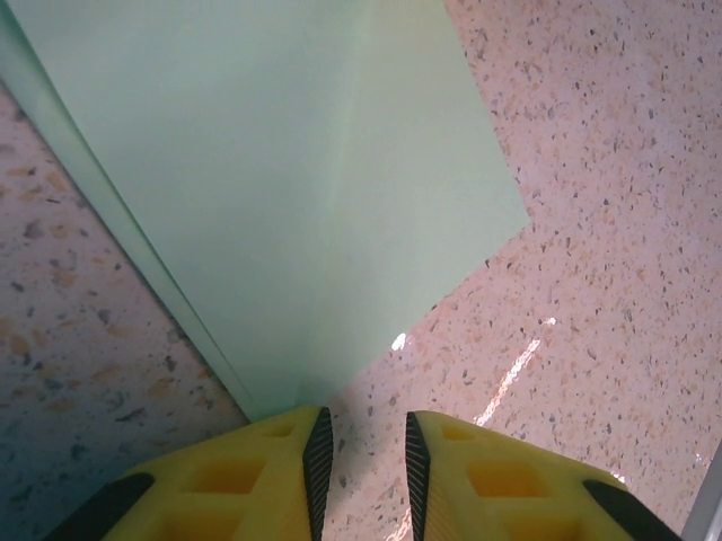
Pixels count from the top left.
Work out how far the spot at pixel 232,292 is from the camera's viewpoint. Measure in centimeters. 8.5 centimeters
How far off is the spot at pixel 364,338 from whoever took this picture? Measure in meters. 0.101 meters
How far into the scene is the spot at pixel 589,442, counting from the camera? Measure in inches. 5.9 inches
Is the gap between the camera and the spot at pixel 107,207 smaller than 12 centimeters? yes
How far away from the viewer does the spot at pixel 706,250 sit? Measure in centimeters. 19.5 centimeters
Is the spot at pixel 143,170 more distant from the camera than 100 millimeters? no
